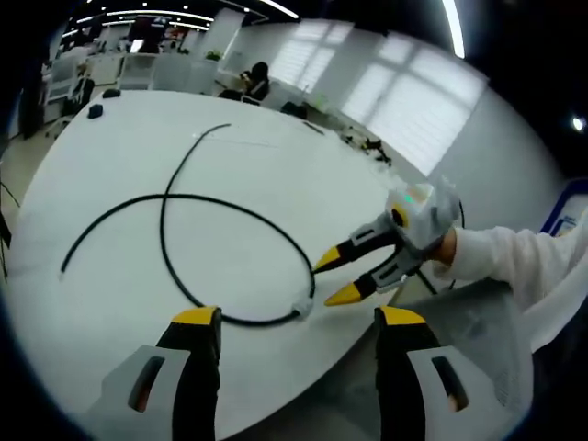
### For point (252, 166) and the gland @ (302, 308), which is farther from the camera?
Farther: point (252, 166)

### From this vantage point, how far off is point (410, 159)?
Maybe 204.0 centimetres.

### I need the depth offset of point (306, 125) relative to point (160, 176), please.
That's about 96.6 centimetres.

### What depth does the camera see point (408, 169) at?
Its depth is about 208.5 centimetres.

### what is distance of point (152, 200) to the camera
24.7 centimetres, roughly.

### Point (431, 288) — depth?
Its depth is about 211.0 centimetres.

